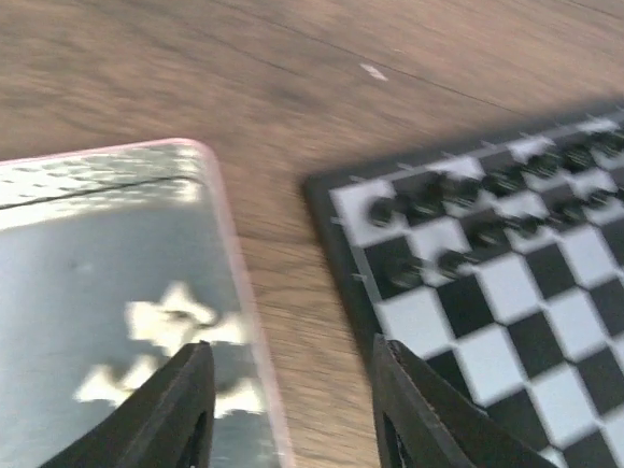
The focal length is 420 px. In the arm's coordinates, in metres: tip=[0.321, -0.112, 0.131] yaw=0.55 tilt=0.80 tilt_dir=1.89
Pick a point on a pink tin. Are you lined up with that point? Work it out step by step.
Pink tin: pixel (72, 230)
Spot straight below the gripper: (238, 365)
Gap right in the picture ~ -0.084 m
Gap up in the picture ~ 0.064 m
Picture right, in the arm's axes = (cos(yaw), sin(yaw)) = (cos(0.55), sin(0.55)) = (0.853, 0.523)
Picture up, in the arm's axes = (-sin(yaw), cos(yaw)) = (-0.523, 0.853)
Move = gap right * picture right + gap up * picture up = -0.084 * (0.853, 0.523) + 0.064 * (-0.523, 0.853) = (-0.105, 0.011) m
New position = tip + move = (0.321, -0.112) + (-0.105, 0.011) = (0.216, -0.101) m
Distance to move = sqrt((-0.105)**2 + 0.011**2) = 0.106 m
Lined up (within 0.02 m)? 0.106 >= 0.02, so no
